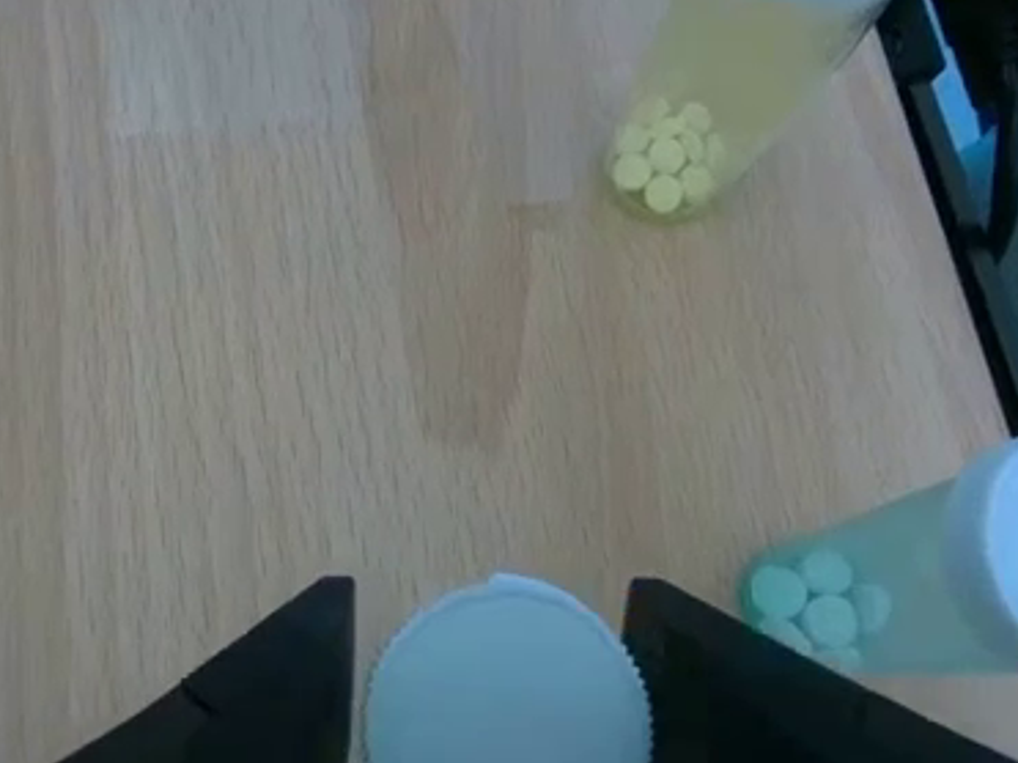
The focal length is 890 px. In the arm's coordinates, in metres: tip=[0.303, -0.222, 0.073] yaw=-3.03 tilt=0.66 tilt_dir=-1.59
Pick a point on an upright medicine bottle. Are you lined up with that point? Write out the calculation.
Upright medicine bottle: pixel (506, 728)
Spot straight below the gripper: (490, 631)
Gap right in the picture ~ -0.004 m
Gap up in the picture ~ -0.013 m
Picture right, in the arm's axes = (cos(yaw), sin(yaw)) = (cos(-3.03), sin(-3.03)) = (-0.994, -0.111)
Picture up, in the arm's axes = (-sin(yaw), cos(yaw)) = (0.111, -0.994)
Move = gap right * picture right + gap up * picture up = -0.004 * (-0.994, -0.111) + (-0.013) * (0.111, -0.994) = (0.003, 0.013) m
Target = tip + move = (0.303, -0.222) + (0.003, 0.013) = (0.306, -0.209) m
Distance to move = sqrt(0.003**2 + 0.013**2) = 0.013 m
Lined up (within 0.02 m)? 0.013 < 0.02, so yes
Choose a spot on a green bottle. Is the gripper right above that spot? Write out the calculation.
Green bottle: pixel (1005, 569)
Spot straight below the gripper: (490, 631)
Gap right in the picture ~ 0.046 m
Gap up in the picture ~ 0.003 m
Picture right, in the arm's axes = (cos(yaw), sin(yaw)) = (cos(-3.03), sin(-3.03)) = (-0.994, -0.111)
Picture up, in the arm's axes = (-sin(yaw), cos(yaw)) = (0.111, -0.994)
Move = gap right * picture right + gap up * picture up = 0.046 * (-0.994, -0.111) + 0.003 * (0.111, -0.994) = (-0.045, -0.008) m
Target = tip + move = (0.303, -0.222) + (-0.045, -0.008) = (0.258, -0.230) m
Distance to move = sqrt((-0.045)**2 + (-0.008)**2) = 0.046 m
Lined up (within 0.02 m)? 0.046 >= 0.02, so no
